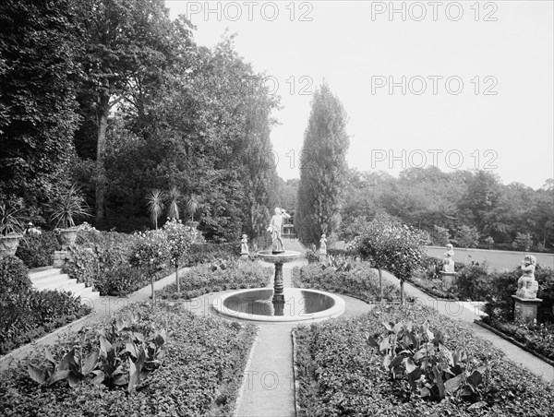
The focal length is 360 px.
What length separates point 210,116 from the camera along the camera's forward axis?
2391 cm

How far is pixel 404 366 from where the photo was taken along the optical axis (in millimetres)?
5438

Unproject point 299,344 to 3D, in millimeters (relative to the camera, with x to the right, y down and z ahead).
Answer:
(501, 3016, 7965)

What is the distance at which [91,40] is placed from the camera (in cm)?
2348

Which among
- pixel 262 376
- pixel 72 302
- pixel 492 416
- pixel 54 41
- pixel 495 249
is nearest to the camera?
pixel 492 416

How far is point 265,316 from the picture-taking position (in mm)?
9938

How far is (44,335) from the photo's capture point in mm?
8898

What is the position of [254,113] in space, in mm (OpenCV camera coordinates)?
(-1778, -7437, 28266)

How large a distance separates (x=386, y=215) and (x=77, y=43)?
25045mm

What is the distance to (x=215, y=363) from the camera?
627cm

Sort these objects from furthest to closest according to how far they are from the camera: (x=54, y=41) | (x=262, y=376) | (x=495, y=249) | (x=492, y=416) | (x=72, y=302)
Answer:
1. (x=495, y=249)
2. (x=54, y=41)
3. (x=72, y=302)
4. (x=262, y=376)
5. (x=492, y=416)

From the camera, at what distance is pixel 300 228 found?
2875cm

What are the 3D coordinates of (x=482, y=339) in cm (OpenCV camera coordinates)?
(445, 285, 779)

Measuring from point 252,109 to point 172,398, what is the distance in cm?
2546

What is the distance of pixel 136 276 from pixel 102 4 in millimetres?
18171

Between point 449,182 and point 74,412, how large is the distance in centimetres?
6137

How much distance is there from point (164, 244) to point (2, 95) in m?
7.68

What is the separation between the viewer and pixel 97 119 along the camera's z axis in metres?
26.3

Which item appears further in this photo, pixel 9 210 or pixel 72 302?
pixel 9 210

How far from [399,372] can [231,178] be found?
23.0 metres

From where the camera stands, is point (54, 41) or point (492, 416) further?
point (54, 41)

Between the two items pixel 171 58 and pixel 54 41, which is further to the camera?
pixel 171 58

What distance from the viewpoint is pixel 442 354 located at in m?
5.72
